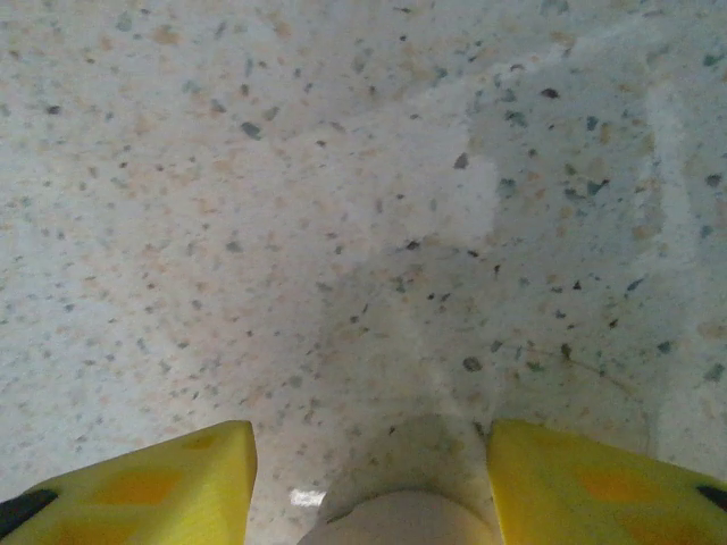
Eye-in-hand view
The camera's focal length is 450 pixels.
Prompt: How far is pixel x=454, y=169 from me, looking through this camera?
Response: Looks like 81 millimeters.

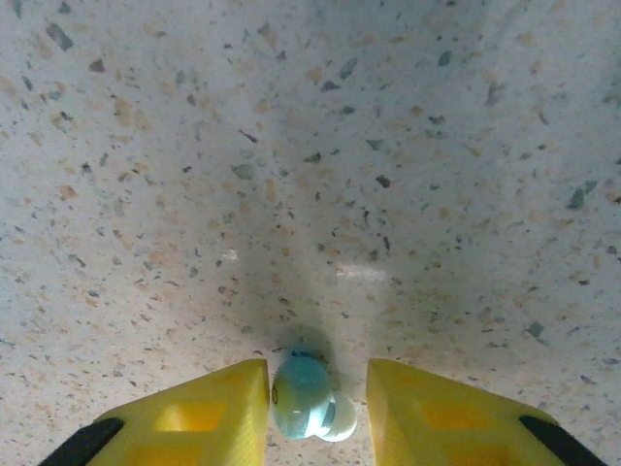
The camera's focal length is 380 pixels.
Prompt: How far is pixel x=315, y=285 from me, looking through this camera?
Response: Looks like 87 millimeters.

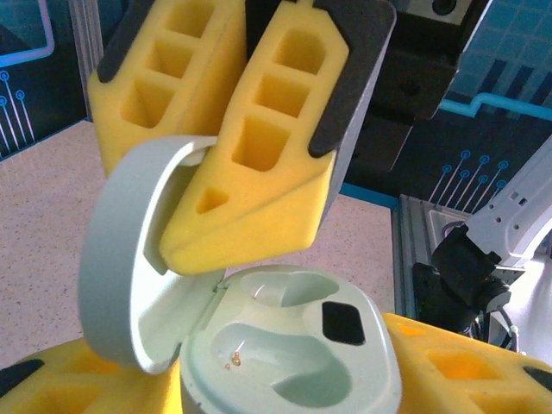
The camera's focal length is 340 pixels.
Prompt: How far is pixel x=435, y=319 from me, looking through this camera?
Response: Looks like 443 millimeters.

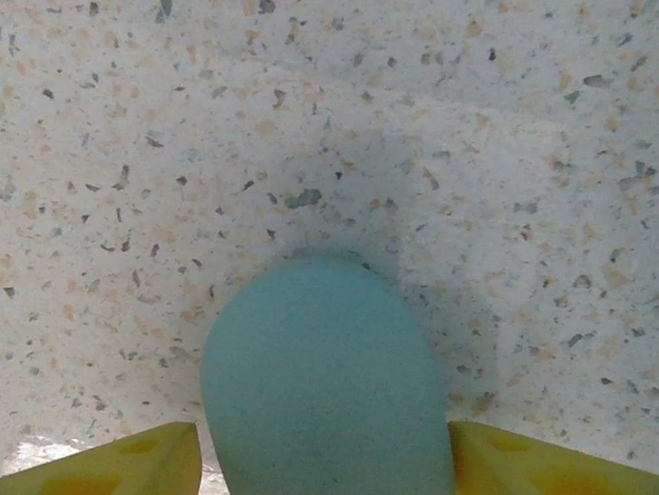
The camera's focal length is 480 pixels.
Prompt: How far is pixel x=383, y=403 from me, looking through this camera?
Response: Looks like 75 millimeters.

